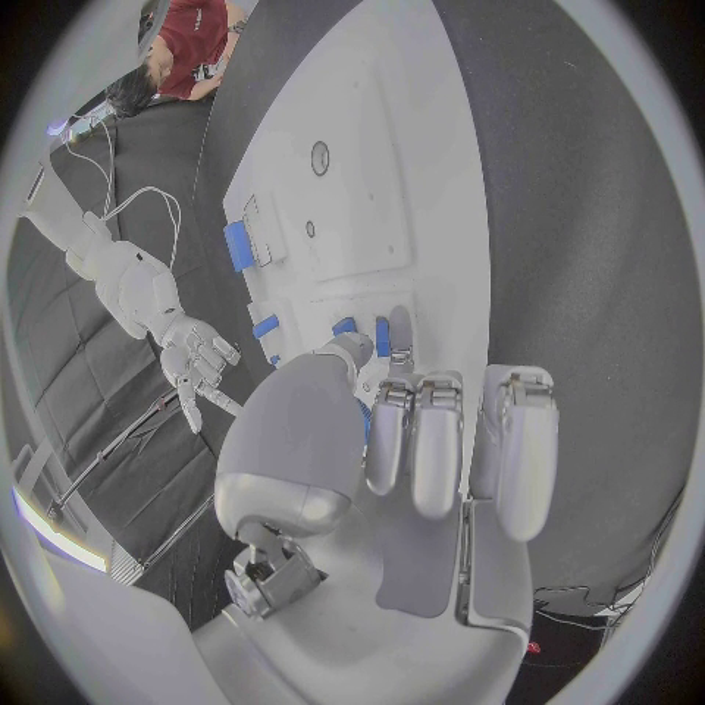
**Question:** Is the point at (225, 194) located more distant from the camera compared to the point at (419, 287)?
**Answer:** yes

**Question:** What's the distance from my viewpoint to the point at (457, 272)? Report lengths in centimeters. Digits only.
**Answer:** 11.0

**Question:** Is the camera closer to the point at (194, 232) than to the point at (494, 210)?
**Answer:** no

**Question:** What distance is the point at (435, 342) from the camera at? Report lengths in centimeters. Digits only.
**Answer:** 14.0

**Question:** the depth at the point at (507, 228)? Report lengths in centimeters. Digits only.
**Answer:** 8.5

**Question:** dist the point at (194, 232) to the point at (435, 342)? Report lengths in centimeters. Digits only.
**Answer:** 121.9

